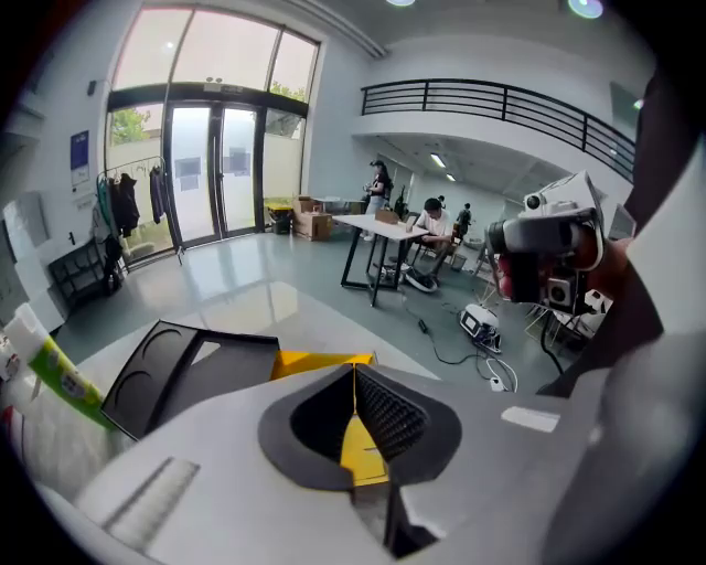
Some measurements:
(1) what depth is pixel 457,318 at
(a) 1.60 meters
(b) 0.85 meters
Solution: (a)
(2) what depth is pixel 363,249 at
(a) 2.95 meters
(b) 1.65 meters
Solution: (a)
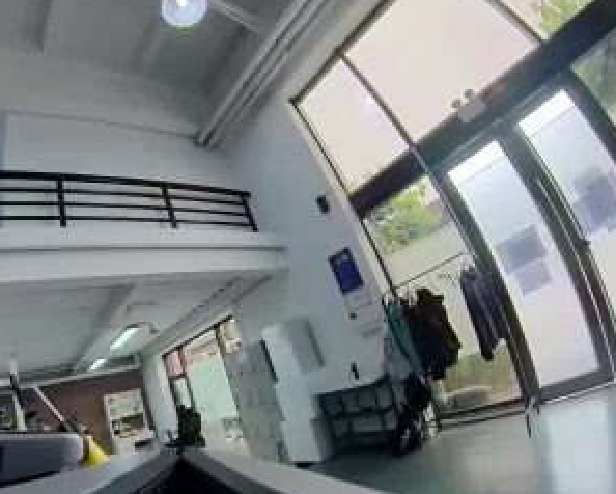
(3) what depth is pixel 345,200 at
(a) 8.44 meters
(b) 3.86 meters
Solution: (b)
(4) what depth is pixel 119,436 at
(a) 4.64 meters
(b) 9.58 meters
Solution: (a)
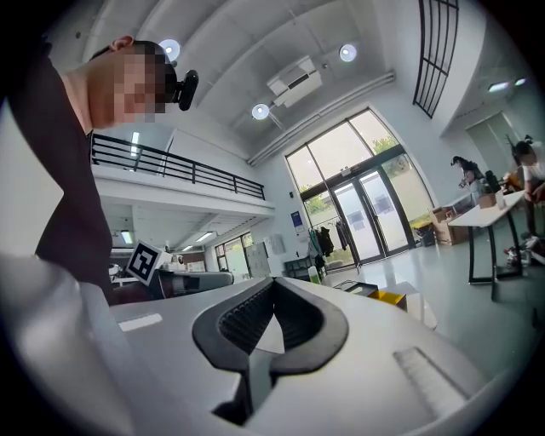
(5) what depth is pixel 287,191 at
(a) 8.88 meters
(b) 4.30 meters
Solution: (b)
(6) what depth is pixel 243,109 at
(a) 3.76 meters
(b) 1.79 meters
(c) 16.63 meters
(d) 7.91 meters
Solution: (a)
